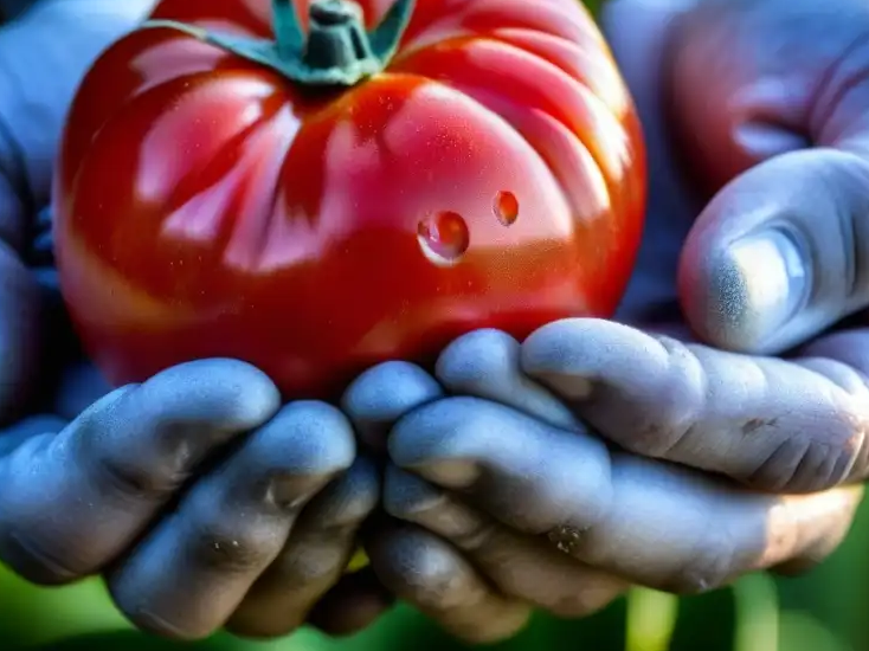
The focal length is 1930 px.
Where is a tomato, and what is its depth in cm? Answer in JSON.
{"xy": [345, 165], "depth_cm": 31.2}
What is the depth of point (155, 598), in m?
0.341
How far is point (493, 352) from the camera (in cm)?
30.8
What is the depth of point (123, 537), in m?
0.337
